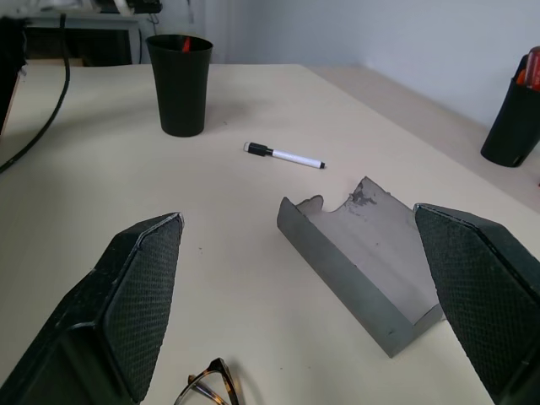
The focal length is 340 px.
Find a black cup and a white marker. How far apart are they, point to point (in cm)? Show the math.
Black cup: pixel (188, 111), depth ≈ 42.6 cm
White marker: pixel (254, 148), depth ≈ 42.9 cm
Difference in the image plane ≈ 9.6 cm
Depth difference = 42.9 − 42.6 = 0.3 cm
Distance = √(difference in the image plane² + depth difference²) = √(9.6² + 0.3²) = 9.6 cm
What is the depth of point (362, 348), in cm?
23.4
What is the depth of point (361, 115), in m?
0.592
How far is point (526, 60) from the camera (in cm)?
44.9
